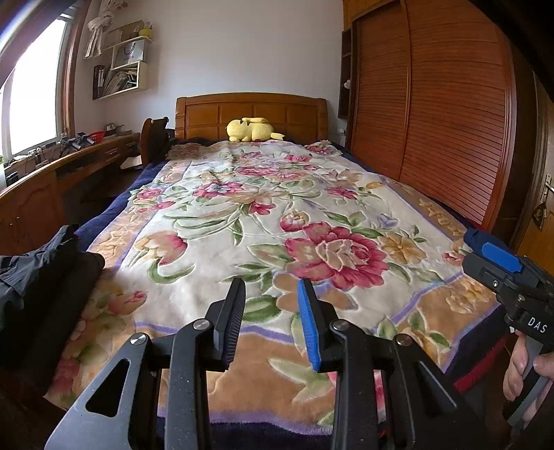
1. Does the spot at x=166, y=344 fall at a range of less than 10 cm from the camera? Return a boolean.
True
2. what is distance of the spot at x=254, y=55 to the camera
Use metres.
It's about 1.437 m away.
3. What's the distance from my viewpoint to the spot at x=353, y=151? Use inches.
It's about 62.8 in away.
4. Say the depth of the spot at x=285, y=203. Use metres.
0.716 m from the camera.
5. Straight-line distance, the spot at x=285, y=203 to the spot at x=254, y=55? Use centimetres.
Close to 167.5 cm.
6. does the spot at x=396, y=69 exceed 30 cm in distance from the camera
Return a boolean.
True
